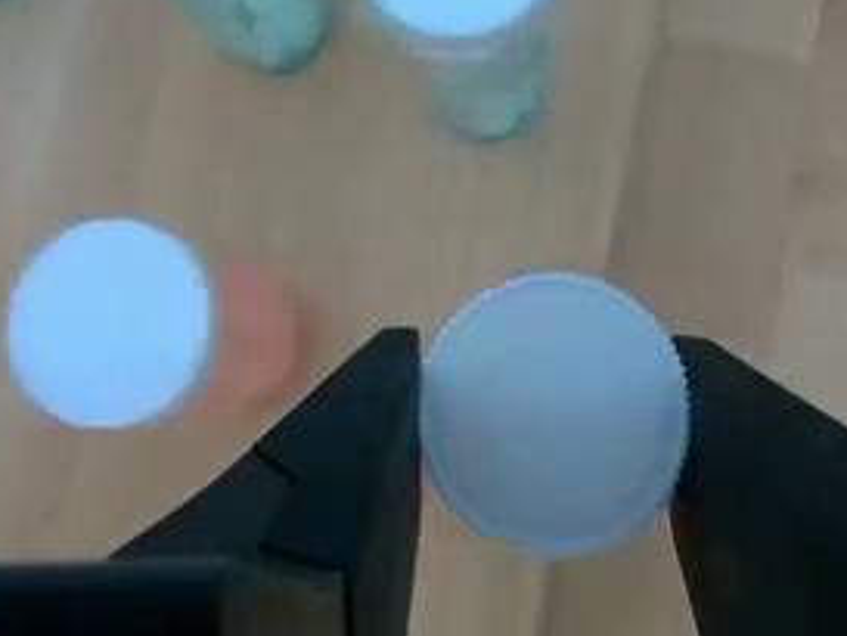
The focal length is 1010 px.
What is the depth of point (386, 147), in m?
0.189
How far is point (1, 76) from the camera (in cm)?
19.7
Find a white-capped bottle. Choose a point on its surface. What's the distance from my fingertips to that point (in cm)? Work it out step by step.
Where the fingertips would meet: pixel (558, 388), depth ≈ 11.0 cm
White-capped bottle: pixel (547, 414), depth ≈ 9.2 cm
Ahead = object depth - fingertip depth = 9.2 - 11.0 = -1.8 cm
Right of the fingertips ≈ -0.3 cm
Down from the fingertips ≈ -0.1 cm
Straight-line distance = sqrt(ahead^2 + right^2 + down^2) = sqrt((-1.8)^2 + (-0.3)^2 + (-0.1)^2) = 1.8 cm
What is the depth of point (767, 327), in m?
0.222
